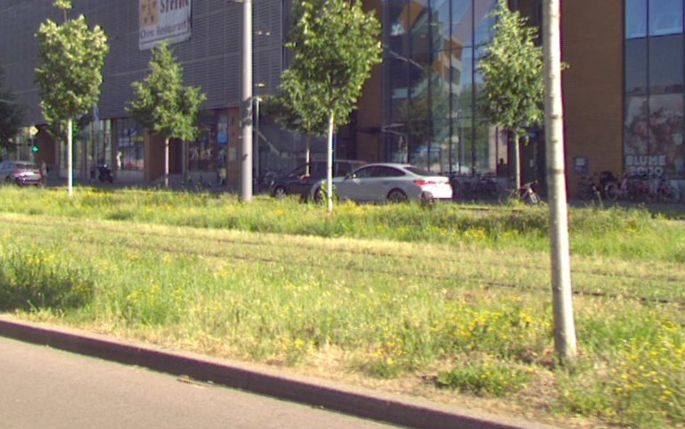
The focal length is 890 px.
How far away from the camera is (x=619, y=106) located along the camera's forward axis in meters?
39.7

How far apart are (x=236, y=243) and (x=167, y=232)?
269 centimetres

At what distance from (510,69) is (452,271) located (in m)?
17.8

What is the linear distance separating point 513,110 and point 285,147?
66.1ft

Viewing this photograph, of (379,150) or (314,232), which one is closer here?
(314,232)

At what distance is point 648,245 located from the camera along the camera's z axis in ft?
51.6

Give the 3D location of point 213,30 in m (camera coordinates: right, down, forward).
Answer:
(-7.89, -10.88, 52.98)

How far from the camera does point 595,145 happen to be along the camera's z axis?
40525 millimetres

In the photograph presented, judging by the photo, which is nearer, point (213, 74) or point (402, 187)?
point (402, 187)

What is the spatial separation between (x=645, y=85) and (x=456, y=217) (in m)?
23.1

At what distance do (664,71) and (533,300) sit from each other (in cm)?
3120

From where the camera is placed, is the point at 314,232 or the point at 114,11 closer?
the point at 314,232

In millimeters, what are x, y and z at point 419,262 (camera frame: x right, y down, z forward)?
(1149, 707, 14140)

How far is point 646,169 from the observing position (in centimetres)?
3909

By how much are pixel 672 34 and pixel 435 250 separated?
26.5 m

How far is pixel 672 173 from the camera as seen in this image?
126 feet

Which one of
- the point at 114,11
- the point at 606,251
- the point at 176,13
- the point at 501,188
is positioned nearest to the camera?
the point at 606,251

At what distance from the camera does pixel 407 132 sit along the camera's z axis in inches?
1735

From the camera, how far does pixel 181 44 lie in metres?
55.5

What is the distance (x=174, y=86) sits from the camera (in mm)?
43205

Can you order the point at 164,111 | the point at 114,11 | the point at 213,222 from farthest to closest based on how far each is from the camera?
1. the point at 114,11
2. the point at 164,111
3. the point at 213,222

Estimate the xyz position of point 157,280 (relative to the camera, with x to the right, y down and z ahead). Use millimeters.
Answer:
(-2111, 725, 9991)

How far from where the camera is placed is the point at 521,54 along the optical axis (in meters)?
31.7
